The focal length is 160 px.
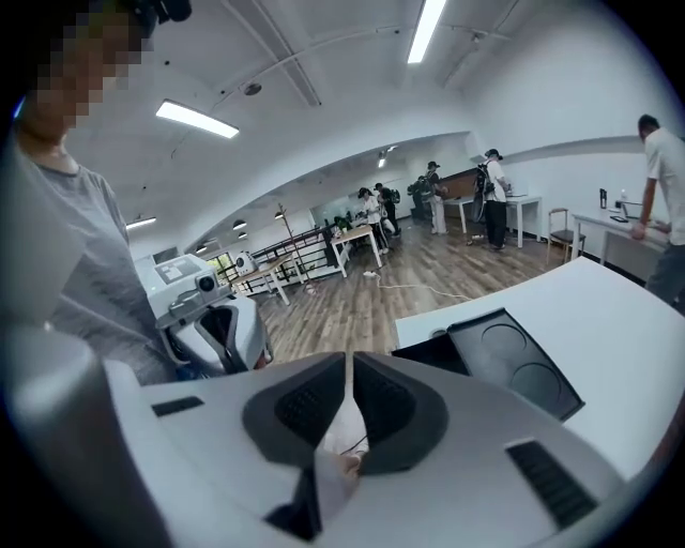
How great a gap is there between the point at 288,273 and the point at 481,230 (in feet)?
14.95

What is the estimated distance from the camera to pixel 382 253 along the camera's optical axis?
3.61 meters

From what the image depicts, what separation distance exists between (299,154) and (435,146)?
3.67 meters

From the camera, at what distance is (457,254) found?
237.0cm

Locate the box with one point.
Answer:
(510, 359)

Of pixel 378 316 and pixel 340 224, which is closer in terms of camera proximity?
pixel 378 316

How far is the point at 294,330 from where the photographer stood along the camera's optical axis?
196.5 centimetres

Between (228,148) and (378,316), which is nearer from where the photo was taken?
(378,316)

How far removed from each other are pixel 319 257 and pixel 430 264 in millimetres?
2386

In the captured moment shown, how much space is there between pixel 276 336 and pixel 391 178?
5776mm

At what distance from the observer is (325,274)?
3.37m

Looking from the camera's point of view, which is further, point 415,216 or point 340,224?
point 415,216

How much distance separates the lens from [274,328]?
2158mm

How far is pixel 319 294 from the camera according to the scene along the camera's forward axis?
2.71m

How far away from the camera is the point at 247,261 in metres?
2.60

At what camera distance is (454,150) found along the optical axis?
9.349 ft

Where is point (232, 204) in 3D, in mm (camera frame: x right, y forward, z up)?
(-2656, 3144, 1585)

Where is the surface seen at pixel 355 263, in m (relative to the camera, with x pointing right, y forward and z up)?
(0.210, 3.575, 0.198)
